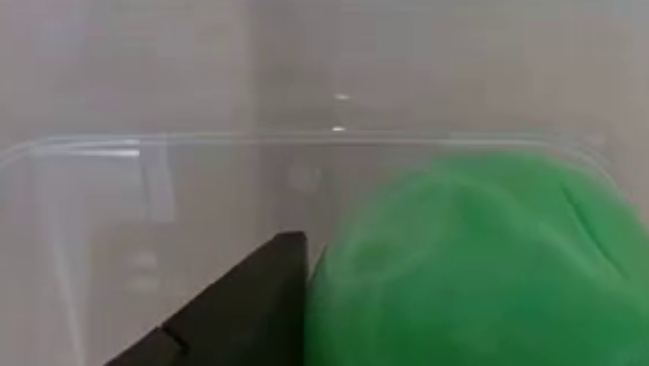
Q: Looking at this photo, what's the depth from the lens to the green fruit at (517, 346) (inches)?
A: Roughly 3.1 inches
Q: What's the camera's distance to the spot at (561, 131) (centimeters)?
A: Roughly 13.0 centimeters
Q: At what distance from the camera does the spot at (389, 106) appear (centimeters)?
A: Roughly 13.1 centimeters
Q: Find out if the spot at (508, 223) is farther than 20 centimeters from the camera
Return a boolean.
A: False
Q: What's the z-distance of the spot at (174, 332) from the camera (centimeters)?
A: Roughly 7.7 centimeters
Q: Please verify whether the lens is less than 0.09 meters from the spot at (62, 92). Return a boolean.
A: False
